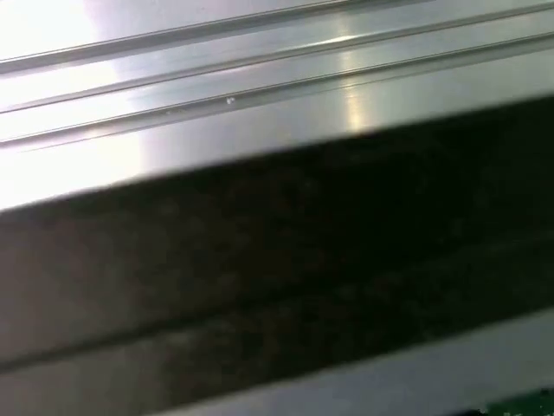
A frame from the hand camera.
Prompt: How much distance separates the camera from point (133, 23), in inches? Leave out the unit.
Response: 6.5

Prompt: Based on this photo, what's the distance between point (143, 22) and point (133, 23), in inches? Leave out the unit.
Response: 0.2

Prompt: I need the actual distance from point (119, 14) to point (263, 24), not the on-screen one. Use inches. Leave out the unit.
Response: 2.8

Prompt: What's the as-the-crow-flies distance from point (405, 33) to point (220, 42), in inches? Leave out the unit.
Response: 3.7

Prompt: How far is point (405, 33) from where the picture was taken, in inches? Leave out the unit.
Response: 6.9

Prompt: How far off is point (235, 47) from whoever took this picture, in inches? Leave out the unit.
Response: 6.7

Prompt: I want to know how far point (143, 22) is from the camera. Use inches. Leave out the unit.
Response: 6.5

